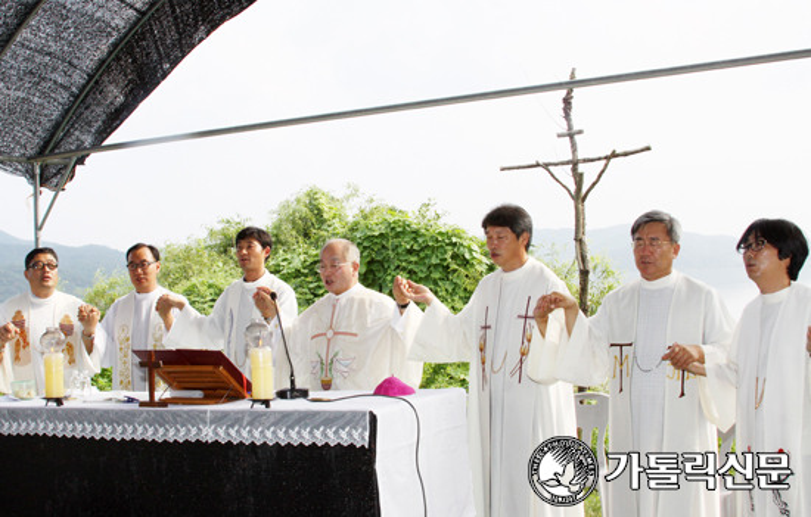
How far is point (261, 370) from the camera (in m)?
3.025
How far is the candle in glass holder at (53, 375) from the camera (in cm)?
350.6
